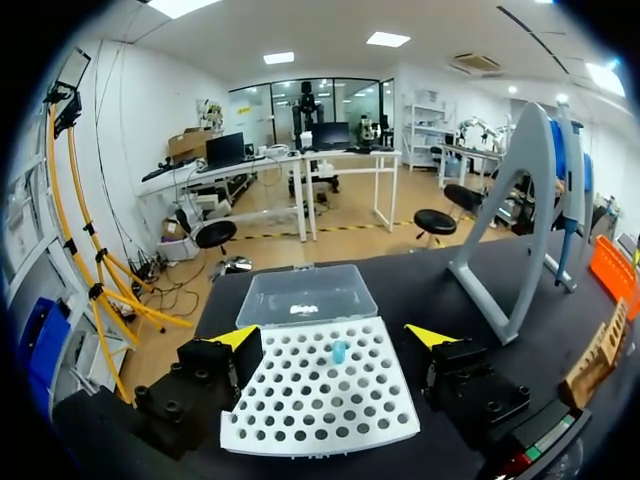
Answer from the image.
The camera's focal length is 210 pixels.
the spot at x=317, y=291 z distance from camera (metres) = 0.26
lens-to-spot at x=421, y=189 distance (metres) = 3.00
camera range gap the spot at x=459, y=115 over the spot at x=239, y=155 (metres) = 2.04
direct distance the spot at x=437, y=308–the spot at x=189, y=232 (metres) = 1.40
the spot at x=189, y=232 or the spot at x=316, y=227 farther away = spot at x=316, y=227
